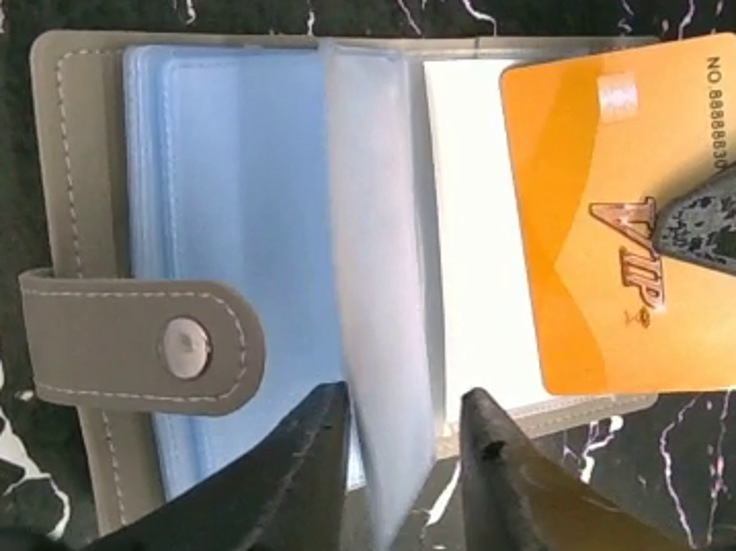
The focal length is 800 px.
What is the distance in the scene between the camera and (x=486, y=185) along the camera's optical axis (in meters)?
0.196

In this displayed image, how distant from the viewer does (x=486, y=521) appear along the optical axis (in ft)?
0.317

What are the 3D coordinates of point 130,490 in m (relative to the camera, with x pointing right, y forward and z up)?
(-0.053, 0.179, -0.048)

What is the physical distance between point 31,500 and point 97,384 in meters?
0.048

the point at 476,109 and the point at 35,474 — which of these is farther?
the point at 476,109

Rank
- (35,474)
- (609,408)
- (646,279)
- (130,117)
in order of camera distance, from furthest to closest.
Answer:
(609,408) → (646,279) → (35,474) → (130,117)

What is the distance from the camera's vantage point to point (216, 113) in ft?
0.507

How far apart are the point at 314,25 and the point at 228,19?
19 mm

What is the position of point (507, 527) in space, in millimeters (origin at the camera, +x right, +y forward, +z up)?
(15, 82, -26)

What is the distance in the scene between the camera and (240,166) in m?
0.157

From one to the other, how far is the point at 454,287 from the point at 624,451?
8.2cm

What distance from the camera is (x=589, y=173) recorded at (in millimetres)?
190

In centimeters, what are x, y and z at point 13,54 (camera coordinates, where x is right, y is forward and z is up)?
(-6.8, 15.9, 4.3)

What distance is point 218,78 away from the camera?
0.510ft

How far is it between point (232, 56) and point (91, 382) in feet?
0.220

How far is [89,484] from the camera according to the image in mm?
176

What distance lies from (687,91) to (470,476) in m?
0.108

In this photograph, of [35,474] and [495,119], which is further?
[495,119]

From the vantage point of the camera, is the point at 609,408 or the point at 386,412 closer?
the point at 386,412

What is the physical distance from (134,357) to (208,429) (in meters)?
0.037

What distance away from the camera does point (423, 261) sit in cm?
19.2

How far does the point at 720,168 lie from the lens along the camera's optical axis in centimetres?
17.8

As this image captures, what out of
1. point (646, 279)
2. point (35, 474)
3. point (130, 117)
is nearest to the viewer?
point (130, 117)
